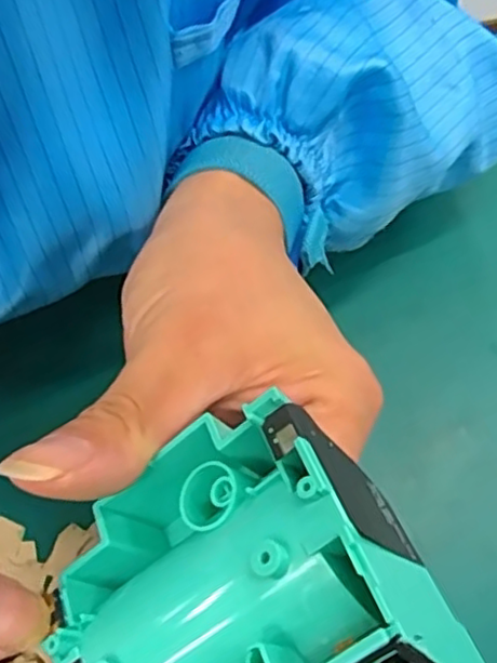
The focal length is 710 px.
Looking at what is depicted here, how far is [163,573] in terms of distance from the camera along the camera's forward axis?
0.466 feet

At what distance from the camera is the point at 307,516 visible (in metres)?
0.125

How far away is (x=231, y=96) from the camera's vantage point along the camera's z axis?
9.13 inches

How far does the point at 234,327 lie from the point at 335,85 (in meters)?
0.093

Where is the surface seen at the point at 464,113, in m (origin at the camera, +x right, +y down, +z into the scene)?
(0.079, -0.078, 0.263)

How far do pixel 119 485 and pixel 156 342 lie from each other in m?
0.037

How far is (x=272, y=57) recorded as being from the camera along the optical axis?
229 millimetres

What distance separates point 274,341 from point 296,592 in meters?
0.072

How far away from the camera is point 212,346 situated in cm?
17.2

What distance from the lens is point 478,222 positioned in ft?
1.100

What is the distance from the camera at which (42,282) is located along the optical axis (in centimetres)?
22.5

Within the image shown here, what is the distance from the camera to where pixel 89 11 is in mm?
189

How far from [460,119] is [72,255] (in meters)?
0.146

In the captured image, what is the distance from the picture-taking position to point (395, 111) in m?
0.236

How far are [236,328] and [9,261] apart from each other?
0.080 metres

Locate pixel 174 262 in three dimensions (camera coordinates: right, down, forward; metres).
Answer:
(-0.019, -0.017, 0.187)

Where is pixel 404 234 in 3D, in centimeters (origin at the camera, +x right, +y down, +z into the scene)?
(7.4, -4.5, 33.6)
